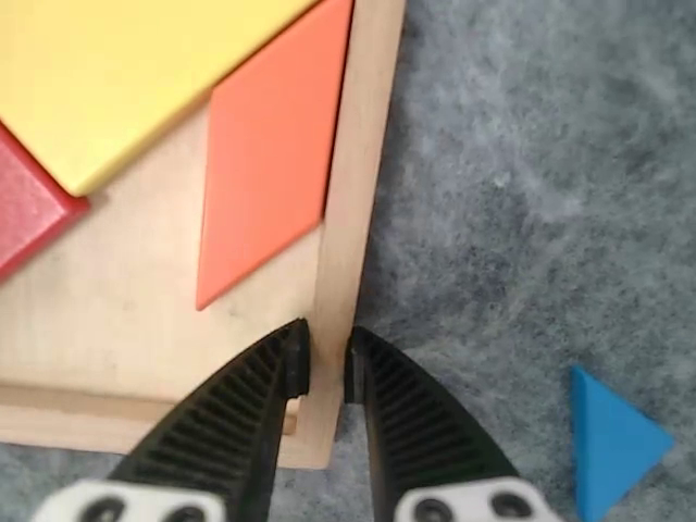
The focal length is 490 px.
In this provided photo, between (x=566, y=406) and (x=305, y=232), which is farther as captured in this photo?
(x=566, y=406)

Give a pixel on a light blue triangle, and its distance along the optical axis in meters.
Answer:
(610, 440), 0.131 meters

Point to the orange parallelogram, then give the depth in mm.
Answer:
(273, 163), 105 mm

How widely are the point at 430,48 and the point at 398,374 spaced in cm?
7.1

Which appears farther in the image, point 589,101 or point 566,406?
point 566,406

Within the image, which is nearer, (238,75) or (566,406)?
(238,75)

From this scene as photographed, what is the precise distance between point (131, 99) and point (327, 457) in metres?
0.098

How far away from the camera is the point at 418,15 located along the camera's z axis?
0.350 ft

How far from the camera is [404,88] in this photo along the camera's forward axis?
0.110 meters

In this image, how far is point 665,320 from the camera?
0.129 m

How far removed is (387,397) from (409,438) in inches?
0.44

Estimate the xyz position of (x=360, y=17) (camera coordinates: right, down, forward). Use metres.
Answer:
(0.000, -0.048, 0.097)

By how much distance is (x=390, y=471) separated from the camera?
7.7 centimetres

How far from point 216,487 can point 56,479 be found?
0.087 m

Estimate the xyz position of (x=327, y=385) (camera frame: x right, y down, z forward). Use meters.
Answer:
(-0.008, 0.031, 0.123)

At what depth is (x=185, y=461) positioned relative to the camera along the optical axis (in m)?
0.077

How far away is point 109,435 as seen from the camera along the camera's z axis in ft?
0.390

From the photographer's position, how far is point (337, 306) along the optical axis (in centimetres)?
11.7

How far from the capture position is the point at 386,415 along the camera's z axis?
0.293ft
